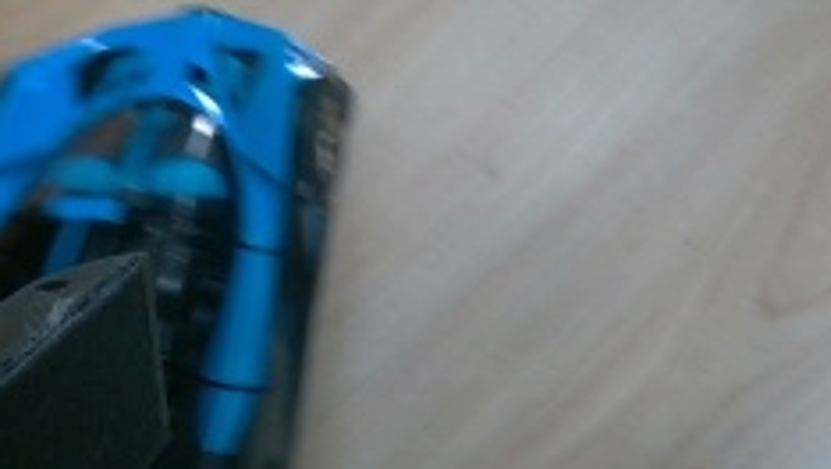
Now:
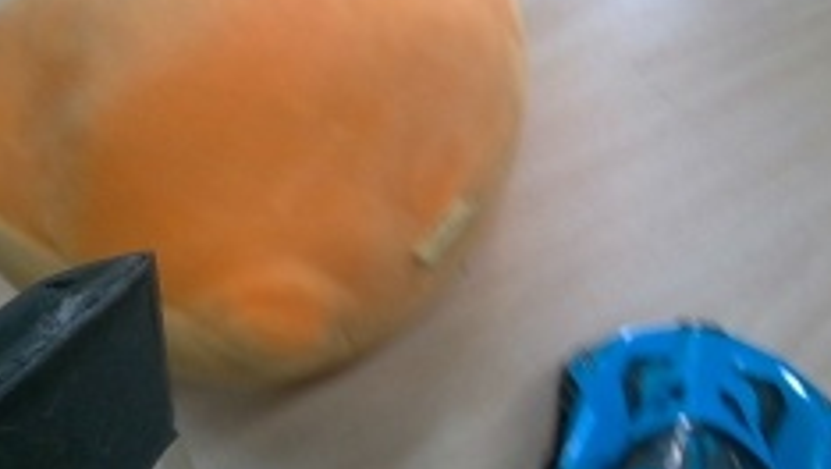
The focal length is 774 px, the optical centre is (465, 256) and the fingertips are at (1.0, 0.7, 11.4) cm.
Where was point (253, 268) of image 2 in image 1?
out of view
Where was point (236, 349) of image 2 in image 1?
out of view
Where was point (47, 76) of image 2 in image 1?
out of view
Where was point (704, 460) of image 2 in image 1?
[155, 132]
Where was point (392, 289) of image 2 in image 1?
out of view
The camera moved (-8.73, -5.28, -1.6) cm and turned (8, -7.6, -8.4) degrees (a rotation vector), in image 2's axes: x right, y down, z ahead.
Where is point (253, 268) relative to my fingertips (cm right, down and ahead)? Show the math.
In image 1: out of view, so can't triangulate
Estimated depth ≈ 16.1 cm
Right of the camera = (x - centre x) · depth / focal length = (253 - 465) · 16.1 / 774 = -4.4 cm
Down from the camera = (y - centre y) · depth / focal length = (268 - 256) · 16.1 / 774 = 0.2 cm
From the fingertips = (right, down, depth) - fingertips = (-4.4, 0.2, 16.1) - (1.0, 0.7, 11.4) = (-5.4, -0.5, 4.7) cm
Between the fingers? no
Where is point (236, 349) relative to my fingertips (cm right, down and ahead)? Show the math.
In image 1: out of view, so can't triangulate
Estimated depth ≈ 16.1 cm
Right of the camera = (x - centre x) · depth / focal length = (236 - 465) · 16.1 / 774 = -4.8 cm
Down from the camera = (y - centre y) · depth / focal length = (349 - 256) · 16.1 / 774 = 1.9 cm
From the fingertips = (right, down, depth) - fingertips = (-4.8, 1.9, 16.1) - (1.0, 0.7, 11.4) = (-5.8, 1.2, 4.7) cm
Between the fingers? no
